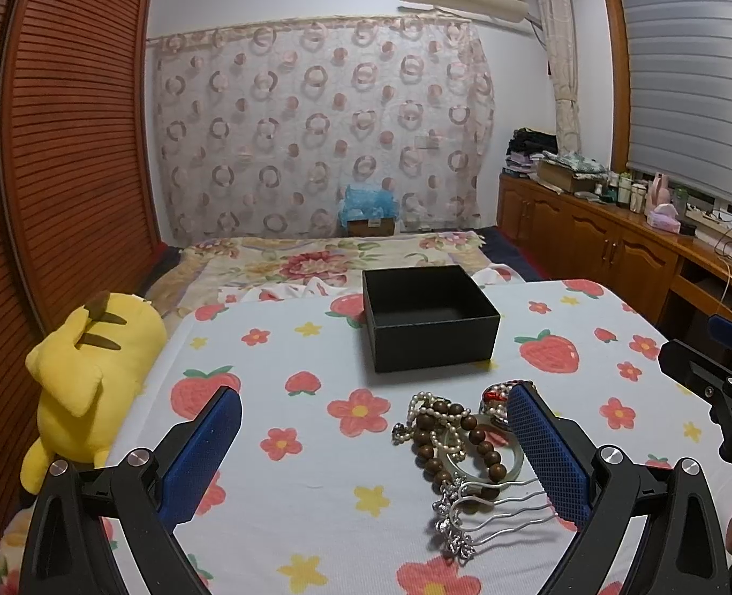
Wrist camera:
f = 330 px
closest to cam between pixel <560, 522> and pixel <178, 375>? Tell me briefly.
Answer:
Pixel <560, 522> is in front.
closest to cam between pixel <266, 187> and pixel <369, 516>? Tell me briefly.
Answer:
Pixel <369, 516> is in front.
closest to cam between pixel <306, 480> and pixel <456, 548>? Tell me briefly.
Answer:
Pixel <456, 548> is in front.
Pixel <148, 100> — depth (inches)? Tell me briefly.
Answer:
Looks like 60.2 inches.
